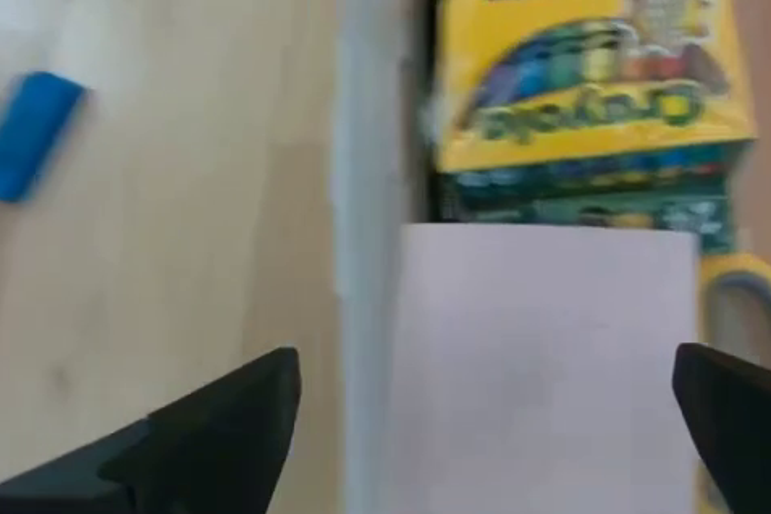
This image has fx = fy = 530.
The lateral offset of the blue block near (x=5, y=170) from the gripper fingertips is 167 mm to the left.
To center the yellow-green crayon box near (x=587, y=75) on the tool axis, the gripper moves 22 mm to the right and 58 mm up.
Counting only the direction the gripper points, the yellow-green crayon box near (x=587, y=75) is ahead of the jaw tips by 36 mm.
In the plane at right angles to the fingers, the tool must move to align with the yellow-handled scissors near (x=742, y=273) by 67 mm to the right and 10 mm up.
To be level with the blue block near (x=5, y=170), the gripper must still advance 90 mm.
Counting only the direction the gripper points, the yellow-handled scissors near (x=742, y=273) are ahead of the jaw tips by 33 mm.
In the gripper frame, the vertical correction needed to align with the blue block near (x=5, y=170) is 29 mm up.
